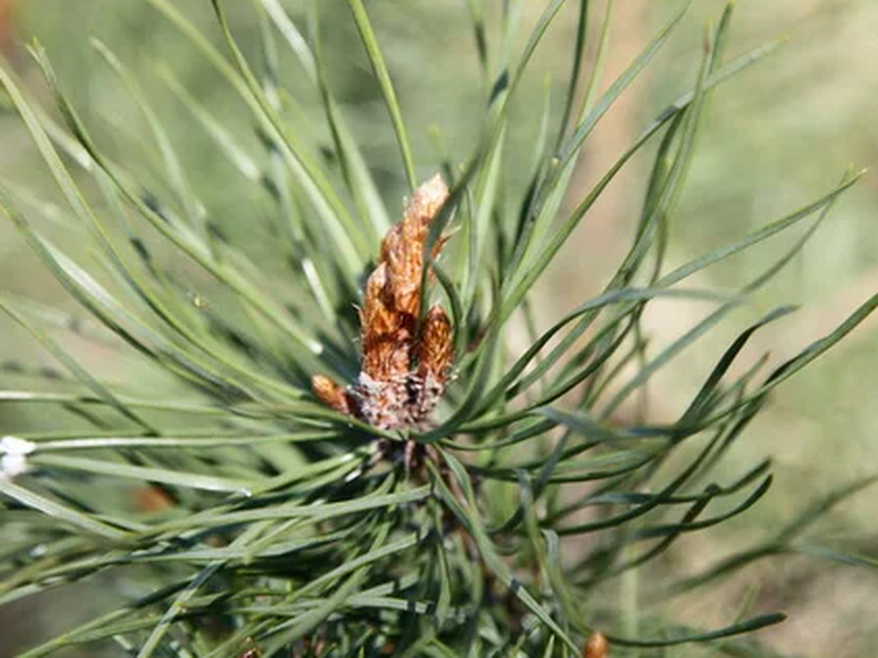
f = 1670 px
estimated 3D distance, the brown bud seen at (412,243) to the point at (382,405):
17 mm.
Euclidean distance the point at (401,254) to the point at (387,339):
9 mm.
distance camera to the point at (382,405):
160 mm.
